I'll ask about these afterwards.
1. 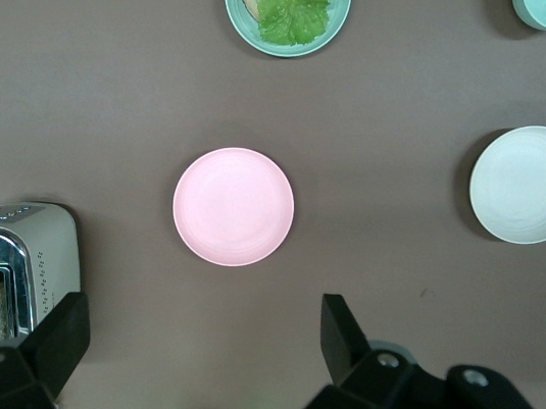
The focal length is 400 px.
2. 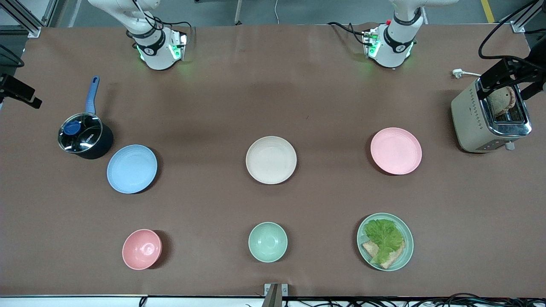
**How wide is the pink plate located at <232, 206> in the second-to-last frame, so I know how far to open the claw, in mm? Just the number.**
201

